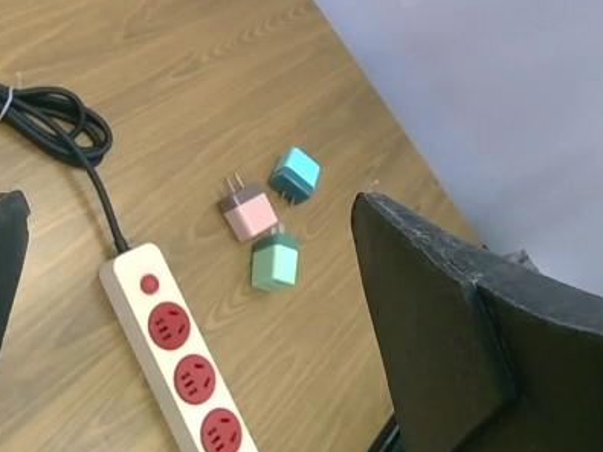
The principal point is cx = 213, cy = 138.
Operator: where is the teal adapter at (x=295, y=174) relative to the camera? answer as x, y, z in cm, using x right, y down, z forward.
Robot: (8.3, 3.7, 61.1)
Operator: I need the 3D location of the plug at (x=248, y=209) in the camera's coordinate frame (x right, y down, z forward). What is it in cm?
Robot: (3.2, 6.7, 55.9)
